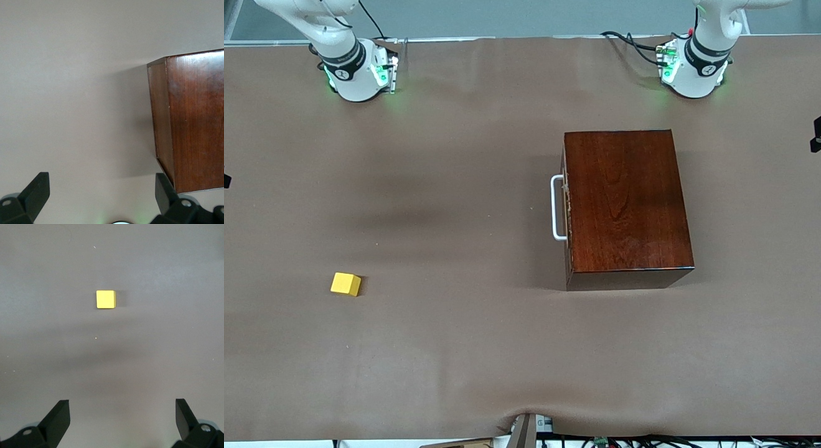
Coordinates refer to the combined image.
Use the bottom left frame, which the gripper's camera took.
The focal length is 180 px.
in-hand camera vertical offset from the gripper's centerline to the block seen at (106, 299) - up: 12.4 centimeters
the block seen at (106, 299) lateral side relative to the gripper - left
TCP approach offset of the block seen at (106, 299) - 36.2 centimeters
